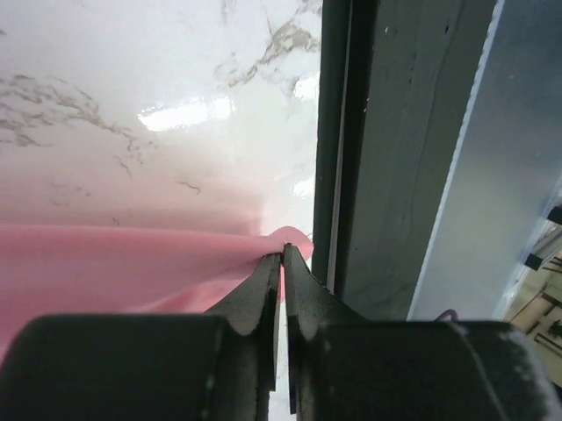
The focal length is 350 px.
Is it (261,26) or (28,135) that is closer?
(28,135)

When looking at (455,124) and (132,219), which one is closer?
(132,219)

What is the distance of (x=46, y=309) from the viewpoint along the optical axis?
0.498 feet

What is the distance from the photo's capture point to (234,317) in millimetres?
77

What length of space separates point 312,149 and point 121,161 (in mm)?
104

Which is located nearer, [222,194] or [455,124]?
[222,194]

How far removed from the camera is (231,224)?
0.629 feet

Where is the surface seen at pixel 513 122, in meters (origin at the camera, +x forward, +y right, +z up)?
(0.342, 0.228, 0.090)

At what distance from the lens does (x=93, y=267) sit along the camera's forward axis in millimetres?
151

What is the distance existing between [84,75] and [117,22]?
0.02 m

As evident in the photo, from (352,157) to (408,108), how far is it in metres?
0.05

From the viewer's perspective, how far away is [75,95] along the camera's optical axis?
12.2 centimetres

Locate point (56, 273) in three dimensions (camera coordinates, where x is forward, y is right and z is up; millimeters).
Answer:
(145, -98, -26)

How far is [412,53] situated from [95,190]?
19.2 centimetres

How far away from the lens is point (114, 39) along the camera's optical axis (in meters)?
0.12

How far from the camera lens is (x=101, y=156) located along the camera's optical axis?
0.14m

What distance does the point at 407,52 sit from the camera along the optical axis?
0.21 meters

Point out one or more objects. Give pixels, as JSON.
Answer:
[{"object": "pink hem", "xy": [298, 239]}]
